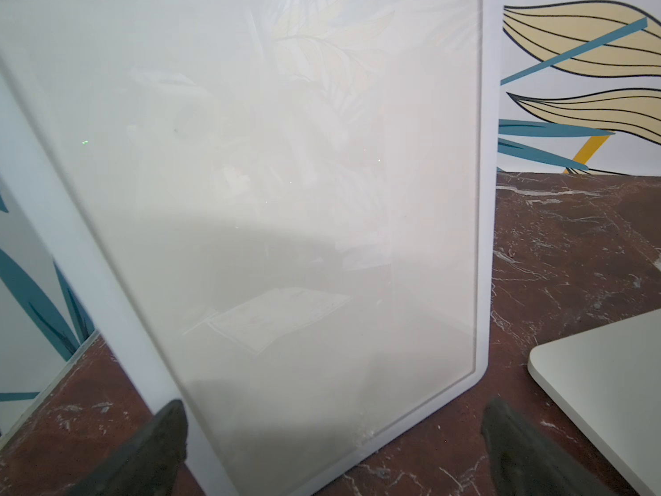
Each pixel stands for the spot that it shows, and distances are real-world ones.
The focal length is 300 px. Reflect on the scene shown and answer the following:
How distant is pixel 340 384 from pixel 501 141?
0.390m

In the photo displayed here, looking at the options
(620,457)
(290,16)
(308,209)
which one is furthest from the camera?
(620,457)

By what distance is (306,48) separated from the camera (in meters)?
0.095

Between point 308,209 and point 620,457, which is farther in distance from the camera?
point 620,457

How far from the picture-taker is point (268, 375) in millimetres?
126

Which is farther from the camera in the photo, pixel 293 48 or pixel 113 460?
pixel 293 48

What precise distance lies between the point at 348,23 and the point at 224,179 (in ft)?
0.210

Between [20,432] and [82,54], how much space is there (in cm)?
25.5

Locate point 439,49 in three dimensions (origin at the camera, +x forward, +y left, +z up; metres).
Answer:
(0.114, -0.043, 0.073)

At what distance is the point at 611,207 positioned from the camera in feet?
1.034

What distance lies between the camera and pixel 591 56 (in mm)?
323

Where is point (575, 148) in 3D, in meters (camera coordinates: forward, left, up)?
(0.382, -0.321, 0.122)

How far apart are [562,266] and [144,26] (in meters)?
0.327

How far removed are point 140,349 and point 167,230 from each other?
0.128ft

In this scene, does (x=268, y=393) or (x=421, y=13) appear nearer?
(x=421, y=13)

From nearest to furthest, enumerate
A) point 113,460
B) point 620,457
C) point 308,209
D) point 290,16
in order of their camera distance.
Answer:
point 113,460 → point 290,16 → point 308,209 → point 620,457

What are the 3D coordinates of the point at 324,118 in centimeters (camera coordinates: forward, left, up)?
(10.5, 0.2, 4.3)

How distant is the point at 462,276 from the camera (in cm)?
16.1

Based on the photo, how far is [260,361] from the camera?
0.122 metres

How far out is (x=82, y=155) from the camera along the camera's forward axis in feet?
0.255

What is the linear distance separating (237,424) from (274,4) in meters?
0.145

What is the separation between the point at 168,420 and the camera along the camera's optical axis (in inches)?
3.44

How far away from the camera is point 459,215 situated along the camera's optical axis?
146 millimetres
